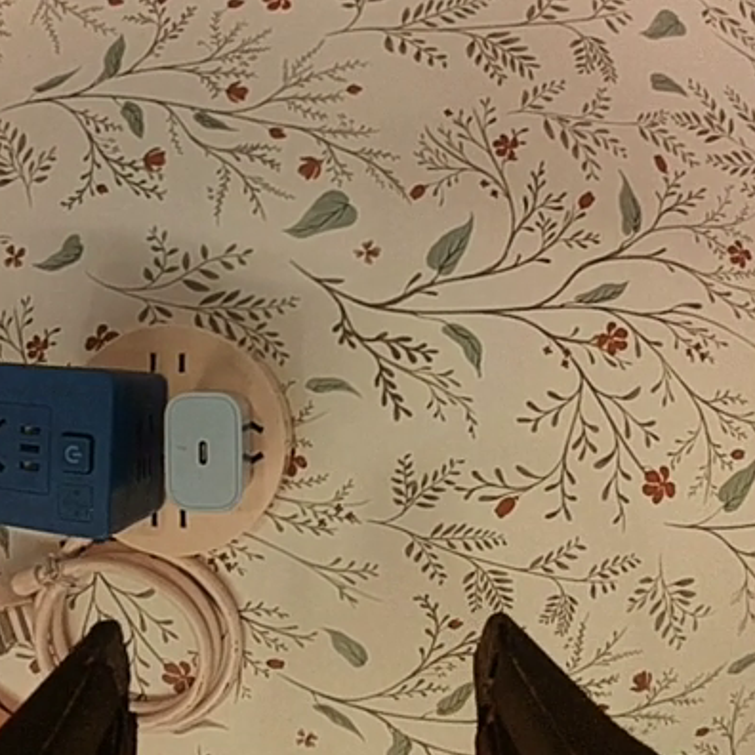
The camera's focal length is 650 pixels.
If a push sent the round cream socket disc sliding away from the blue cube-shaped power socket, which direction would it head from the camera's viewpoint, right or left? right
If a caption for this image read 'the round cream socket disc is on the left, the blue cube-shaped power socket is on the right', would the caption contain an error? yes
